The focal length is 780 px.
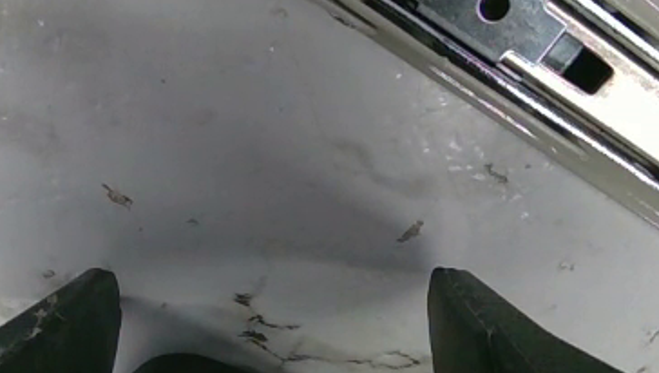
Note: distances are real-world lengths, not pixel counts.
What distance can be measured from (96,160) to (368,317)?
0.209 ft

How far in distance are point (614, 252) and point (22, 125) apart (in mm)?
117

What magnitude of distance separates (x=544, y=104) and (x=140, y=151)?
0.069 meters

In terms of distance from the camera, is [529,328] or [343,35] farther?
[343,35]

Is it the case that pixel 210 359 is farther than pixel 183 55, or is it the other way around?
pixel 210 359

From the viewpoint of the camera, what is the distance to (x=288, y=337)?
163 millimetres

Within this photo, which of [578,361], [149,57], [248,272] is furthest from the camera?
[248,272]

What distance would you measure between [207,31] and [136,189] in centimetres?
3.3

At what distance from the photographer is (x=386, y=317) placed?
0.536 feet

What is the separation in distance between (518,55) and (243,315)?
0.080m

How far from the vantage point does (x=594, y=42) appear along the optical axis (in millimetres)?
109

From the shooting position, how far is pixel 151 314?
156 mm

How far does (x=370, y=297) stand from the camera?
16.0cm

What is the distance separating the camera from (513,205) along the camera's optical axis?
15.2 cm

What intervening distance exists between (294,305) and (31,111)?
0.063 metres

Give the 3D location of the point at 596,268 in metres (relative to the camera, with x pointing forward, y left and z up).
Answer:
(0.163, -0.055, -0.017)

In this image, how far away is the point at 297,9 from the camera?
0.419 ft

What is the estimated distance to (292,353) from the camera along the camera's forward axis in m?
0.166

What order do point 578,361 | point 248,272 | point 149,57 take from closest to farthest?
1. point 578,361
2. point 149,57
3. point 248,272

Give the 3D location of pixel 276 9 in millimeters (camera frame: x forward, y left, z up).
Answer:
(127, 9, 29)

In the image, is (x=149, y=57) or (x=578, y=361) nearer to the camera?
(x=578, y=361)

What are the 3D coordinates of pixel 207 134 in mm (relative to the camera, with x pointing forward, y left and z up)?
(137, 21, 9)

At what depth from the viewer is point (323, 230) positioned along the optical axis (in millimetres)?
150
